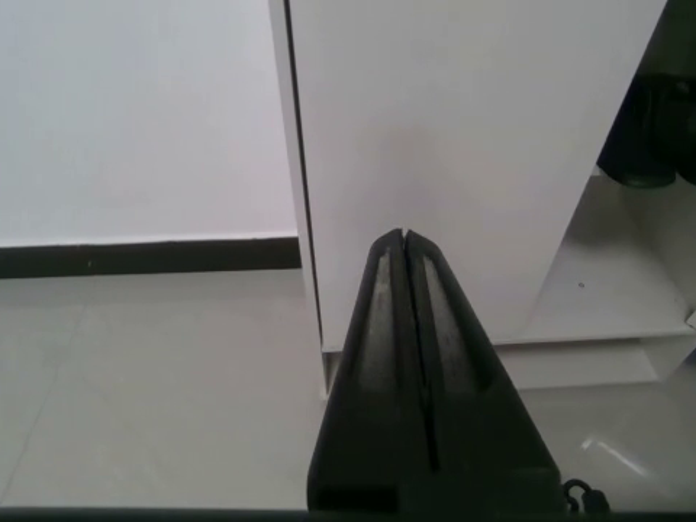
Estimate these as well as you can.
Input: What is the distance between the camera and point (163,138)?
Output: 0.567m
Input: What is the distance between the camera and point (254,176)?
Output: 0.605m
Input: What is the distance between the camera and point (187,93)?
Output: 0.531m
